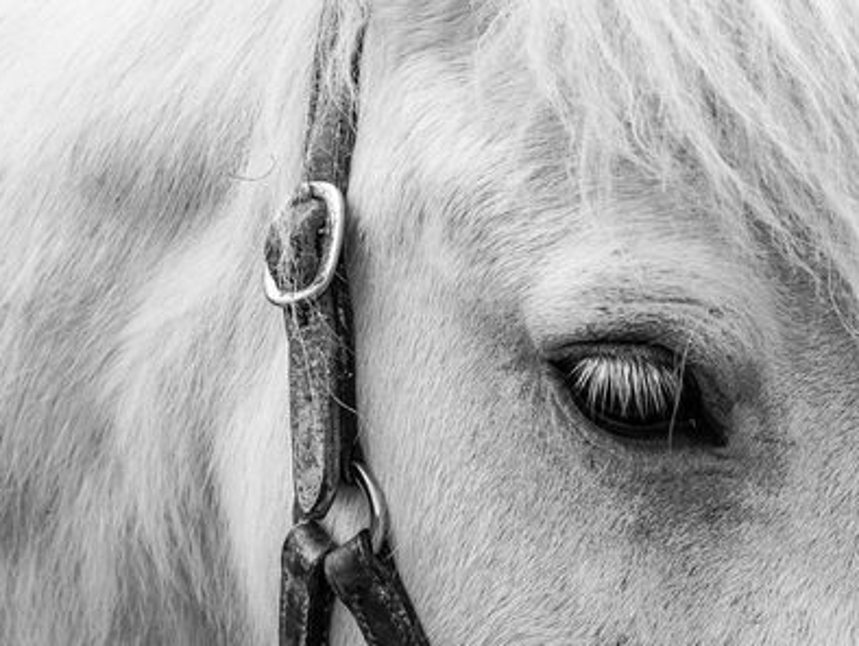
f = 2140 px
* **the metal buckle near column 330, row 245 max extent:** 4.3 centimeters
